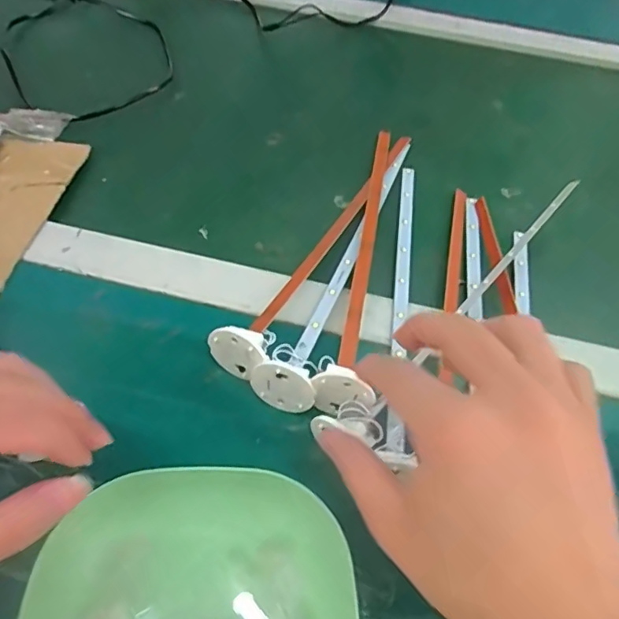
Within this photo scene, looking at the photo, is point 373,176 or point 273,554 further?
point 373,176

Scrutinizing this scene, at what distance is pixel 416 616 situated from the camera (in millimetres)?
261

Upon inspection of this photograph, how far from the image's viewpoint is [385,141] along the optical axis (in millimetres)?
494

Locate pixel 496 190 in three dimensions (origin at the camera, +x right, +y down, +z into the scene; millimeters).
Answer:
(161, -102, 467)

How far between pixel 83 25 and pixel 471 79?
16.68 inches

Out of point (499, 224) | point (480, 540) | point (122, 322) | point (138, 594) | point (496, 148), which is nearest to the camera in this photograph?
point (480, 540)

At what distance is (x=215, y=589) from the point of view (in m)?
0.261

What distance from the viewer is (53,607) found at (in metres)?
0.245

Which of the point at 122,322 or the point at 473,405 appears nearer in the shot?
the point at 473,405

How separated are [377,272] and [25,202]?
267 mm

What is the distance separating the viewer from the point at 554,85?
569mm

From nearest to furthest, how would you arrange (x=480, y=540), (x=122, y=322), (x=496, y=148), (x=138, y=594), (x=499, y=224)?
(x=480, y=540), (x=138, y=594), (x=122, y=322), (x=499, y=224), (x=496, y=148)

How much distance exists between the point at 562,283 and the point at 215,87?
0.363m

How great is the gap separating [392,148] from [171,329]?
267 mm

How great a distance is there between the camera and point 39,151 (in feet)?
1.462

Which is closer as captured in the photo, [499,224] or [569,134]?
[499,224]

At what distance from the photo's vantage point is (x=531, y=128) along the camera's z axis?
51.9cm

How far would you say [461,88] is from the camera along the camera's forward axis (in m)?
0.560

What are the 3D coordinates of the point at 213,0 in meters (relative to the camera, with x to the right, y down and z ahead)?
(-0.114, -0.367, 0.645)

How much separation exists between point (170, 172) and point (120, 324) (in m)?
0.169

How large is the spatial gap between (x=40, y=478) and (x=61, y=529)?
5.8 centimetres

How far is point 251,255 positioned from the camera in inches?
15.92

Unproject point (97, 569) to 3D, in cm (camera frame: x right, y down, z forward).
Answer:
(-10.0, 12.2, 25.5)
